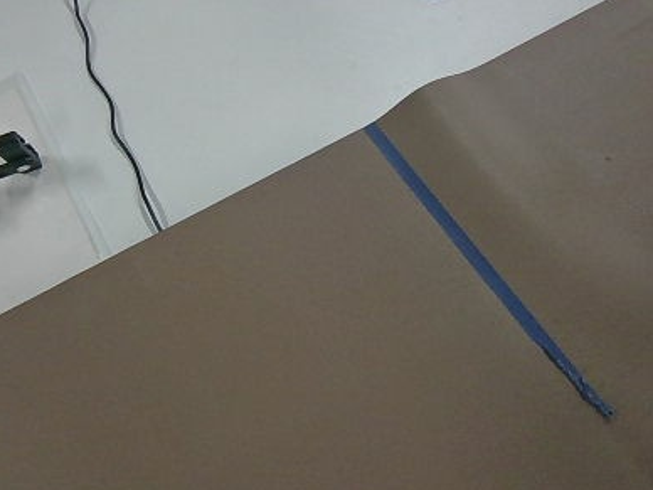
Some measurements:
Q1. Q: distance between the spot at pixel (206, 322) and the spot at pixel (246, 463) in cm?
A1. About 9.4 cm.

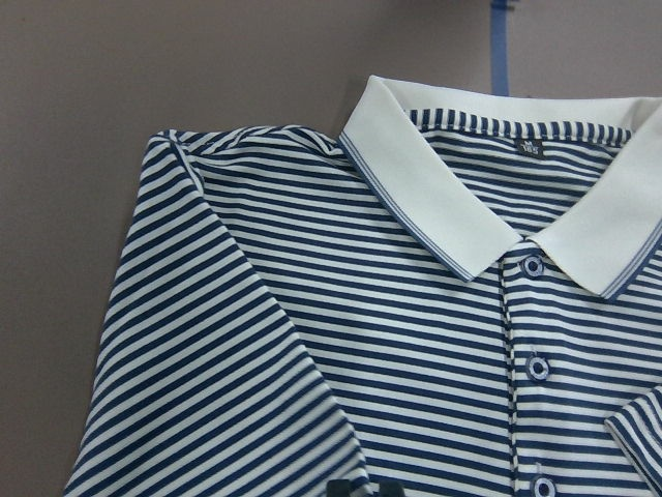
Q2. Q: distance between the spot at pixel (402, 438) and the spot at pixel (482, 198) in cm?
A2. About 12.8 cm.

